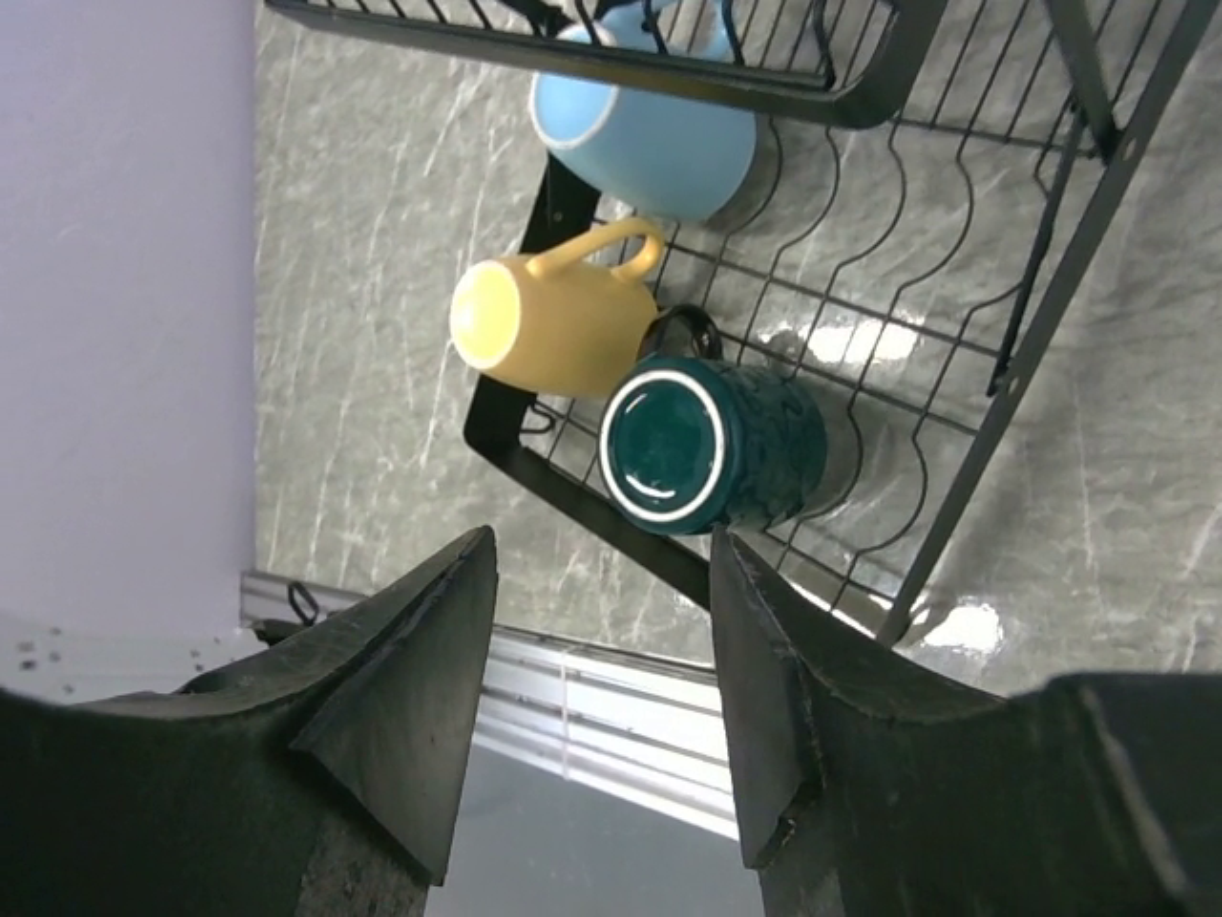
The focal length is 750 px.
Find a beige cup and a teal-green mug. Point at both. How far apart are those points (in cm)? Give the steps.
Beige cup: pixel (554, 323), depth ≈ 39.0 cm
Teal-green mug: pixel (711, 444), depth ≈ 32.5 cm
Gap in the image plane ≈ 9.7 cm
Depth gap = 39.0 − 32.5 = 6.5 cm
Straight-line distance = √(gap in the image plane² + depth gap²) = √(9.7² + 6.5²) = 11.7 cm
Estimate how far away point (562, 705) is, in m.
0.532
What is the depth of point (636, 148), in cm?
35.6
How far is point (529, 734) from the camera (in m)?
0.552
